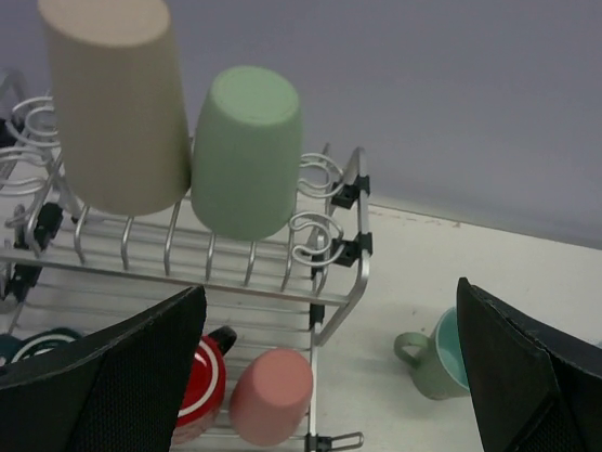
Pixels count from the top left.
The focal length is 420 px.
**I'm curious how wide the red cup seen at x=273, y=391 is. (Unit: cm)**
6.4 cm.

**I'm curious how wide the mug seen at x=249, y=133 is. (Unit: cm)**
6.9 cm.

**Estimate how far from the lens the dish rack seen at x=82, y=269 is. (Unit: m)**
0.302 m.

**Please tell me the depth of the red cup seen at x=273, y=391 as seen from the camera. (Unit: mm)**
350 mm.

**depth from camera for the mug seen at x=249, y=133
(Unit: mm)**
243 mm.

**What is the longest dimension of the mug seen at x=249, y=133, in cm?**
11.9 cm.

